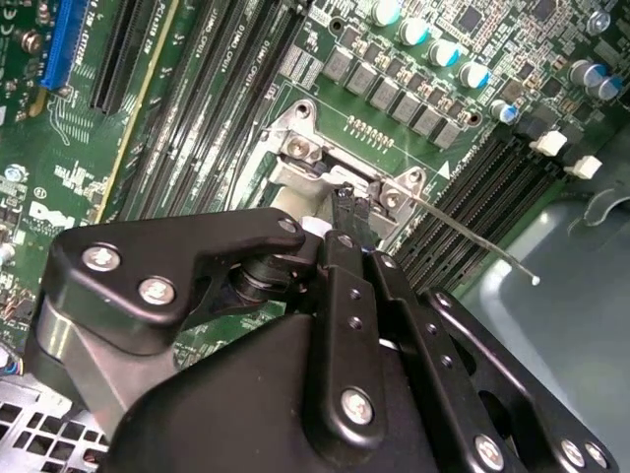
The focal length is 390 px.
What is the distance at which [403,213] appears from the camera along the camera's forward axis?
17.5 cm

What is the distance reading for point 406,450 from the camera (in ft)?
0.23

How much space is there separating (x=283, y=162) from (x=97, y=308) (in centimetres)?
10.4

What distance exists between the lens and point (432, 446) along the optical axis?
7.2 cm

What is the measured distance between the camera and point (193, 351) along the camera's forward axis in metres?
0.22

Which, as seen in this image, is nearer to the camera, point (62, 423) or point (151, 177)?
point (151, 177)

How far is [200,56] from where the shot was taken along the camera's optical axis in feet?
0.46

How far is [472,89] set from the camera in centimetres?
15.2

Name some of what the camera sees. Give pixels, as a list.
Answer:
- thin lever [478,237]

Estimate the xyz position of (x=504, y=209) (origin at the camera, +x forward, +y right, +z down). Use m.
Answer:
(0.178, 0.087, -0.011)

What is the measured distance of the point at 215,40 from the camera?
0.14 m

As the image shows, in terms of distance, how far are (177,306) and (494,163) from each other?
14.7cm

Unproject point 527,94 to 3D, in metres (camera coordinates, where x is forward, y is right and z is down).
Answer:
(0.154, 0.085, -0.056)

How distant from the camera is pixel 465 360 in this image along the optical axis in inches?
4.36

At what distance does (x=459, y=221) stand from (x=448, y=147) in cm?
3.6

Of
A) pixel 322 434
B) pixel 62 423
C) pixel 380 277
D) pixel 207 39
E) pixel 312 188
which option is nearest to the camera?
pixel 322 434

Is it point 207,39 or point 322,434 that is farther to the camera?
point 207,39

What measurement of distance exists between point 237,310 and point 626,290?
137 mm
